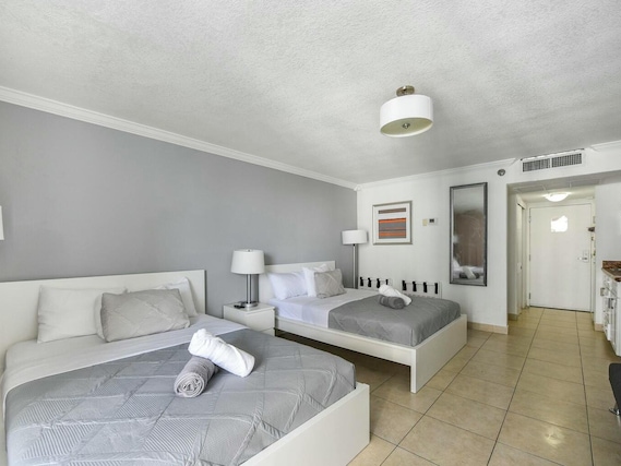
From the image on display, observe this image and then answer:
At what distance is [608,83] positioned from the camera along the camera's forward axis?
2271mm

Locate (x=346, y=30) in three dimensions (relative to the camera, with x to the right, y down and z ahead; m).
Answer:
(0.20, -1.13, 1.67)

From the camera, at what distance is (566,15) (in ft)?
5.28

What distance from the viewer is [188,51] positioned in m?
1.81

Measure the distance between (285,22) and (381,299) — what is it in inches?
115

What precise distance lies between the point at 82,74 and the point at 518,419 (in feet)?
13.5

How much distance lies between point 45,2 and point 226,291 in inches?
116

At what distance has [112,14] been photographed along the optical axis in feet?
4.91

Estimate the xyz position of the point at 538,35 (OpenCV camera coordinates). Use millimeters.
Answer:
(1282, -1116, 1751)

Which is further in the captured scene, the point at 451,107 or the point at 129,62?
the point at 451,107

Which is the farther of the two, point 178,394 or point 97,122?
point 97,122

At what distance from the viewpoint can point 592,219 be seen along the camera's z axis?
5863 mm

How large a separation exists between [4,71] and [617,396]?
4.51 meters

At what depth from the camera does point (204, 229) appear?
136 inches

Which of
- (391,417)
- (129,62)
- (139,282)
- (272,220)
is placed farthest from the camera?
(272,220)

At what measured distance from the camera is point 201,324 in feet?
8.62

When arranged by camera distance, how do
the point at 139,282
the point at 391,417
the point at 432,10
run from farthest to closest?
1. the point at 139,282
2. the point at 391,417
3. the point at 432,10

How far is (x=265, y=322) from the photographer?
3450 millimetres

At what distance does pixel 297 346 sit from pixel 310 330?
135 cm

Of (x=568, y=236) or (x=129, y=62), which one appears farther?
(x=568, y=236)

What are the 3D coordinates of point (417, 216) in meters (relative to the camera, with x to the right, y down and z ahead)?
(1.82, -0.28, 5.21)

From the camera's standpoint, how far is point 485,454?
1977 millimetres

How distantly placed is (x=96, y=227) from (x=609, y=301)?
5961 millimetres
